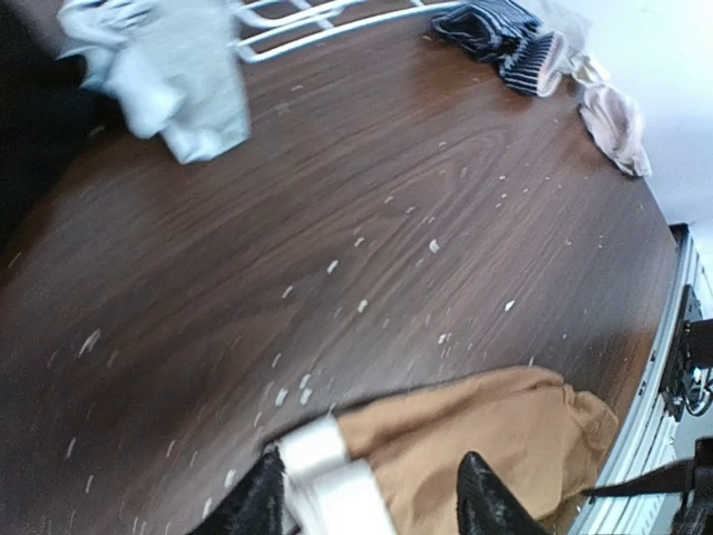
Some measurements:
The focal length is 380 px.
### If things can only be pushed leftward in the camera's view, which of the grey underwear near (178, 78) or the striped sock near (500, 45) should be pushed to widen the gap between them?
The grey underwear

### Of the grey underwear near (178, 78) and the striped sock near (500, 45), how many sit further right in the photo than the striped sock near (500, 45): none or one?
None

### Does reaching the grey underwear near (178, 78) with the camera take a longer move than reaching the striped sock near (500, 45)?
No

